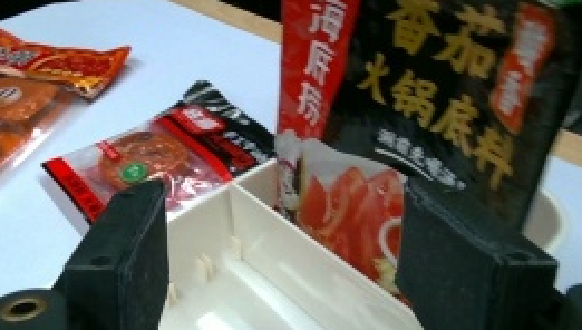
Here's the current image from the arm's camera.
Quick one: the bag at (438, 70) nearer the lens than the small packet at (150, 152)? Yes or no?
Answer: yes
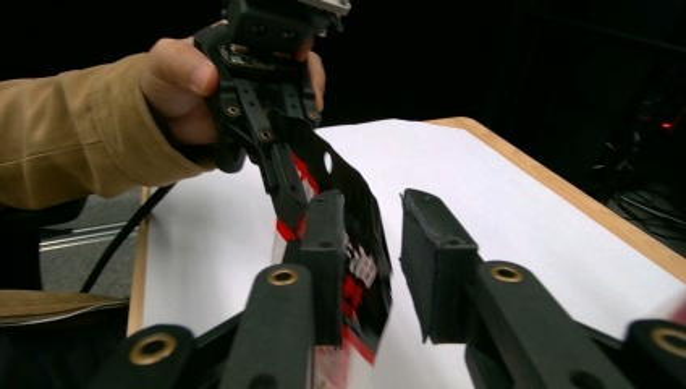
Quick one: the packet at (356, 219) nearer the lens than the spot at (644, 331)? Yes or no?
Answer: no
